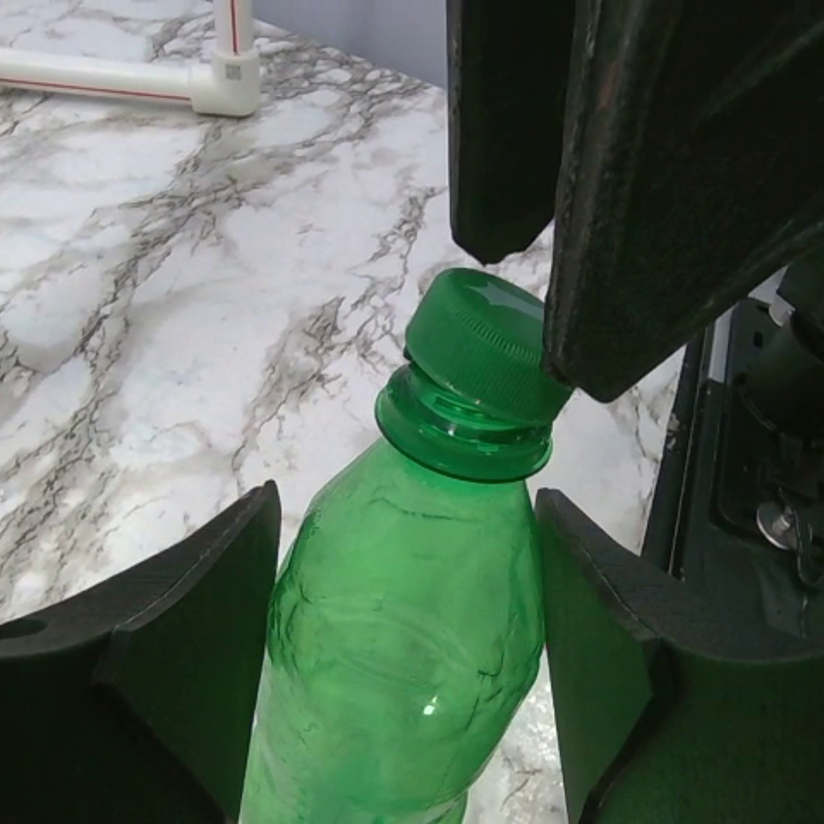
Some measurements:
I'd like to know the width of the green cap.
2.8 cm
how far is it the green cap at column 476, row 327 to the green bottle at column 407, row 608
5.1 cm
